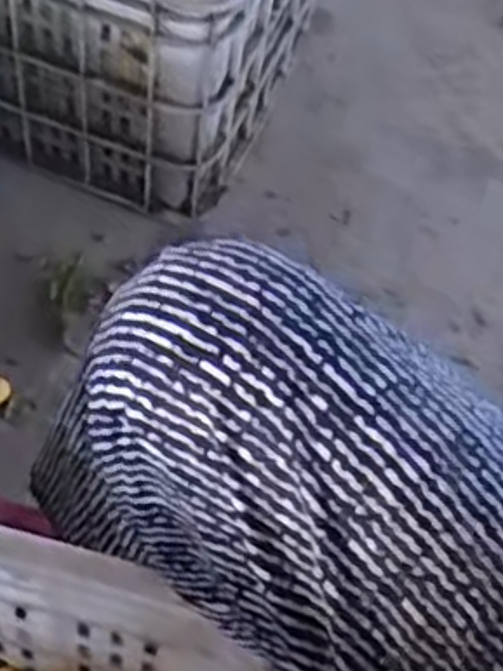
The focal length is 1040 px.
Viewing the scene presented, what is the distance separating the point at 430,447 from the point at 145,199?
2.058 feet

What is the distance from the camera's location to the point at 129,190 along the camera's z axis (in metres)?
0.963

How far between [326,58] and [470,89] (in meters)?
0.171

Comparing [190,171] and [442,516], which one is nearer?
[442,516]

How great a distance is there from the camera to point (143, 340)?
1.251 feet

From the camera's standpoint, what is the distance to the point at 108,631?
1.827ft

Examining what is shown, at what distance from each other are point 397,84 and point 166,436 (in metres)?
0.828

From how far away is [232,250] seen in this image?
0.395m

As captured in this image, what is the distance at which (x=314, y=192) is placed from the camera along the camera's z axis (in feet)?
3.331

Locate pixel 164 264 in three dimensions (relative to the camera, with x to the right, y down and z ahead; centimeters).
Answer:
(-3.4, -2.8, 40.2)

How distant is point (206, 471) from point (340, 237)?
24.28 inches

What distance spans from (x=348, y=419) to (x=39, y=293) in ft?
1.904

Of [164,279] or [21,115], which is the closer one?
[164,279]

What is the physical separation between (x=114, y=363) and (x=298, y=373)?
2.80 inches

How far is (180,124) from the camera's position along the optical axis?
2.843 feet

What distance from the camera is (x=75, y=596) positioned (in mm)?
525

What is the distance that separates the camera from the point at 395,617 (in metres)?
0.388

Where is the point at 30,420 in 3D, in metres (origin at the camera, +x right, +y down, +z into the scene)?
(-0.181, 0.069, 0.863)

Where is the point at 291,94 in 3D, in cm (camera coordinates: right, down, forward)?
(4.2, -25.3, 108.1)

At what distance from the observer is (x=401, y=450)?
37.6cm
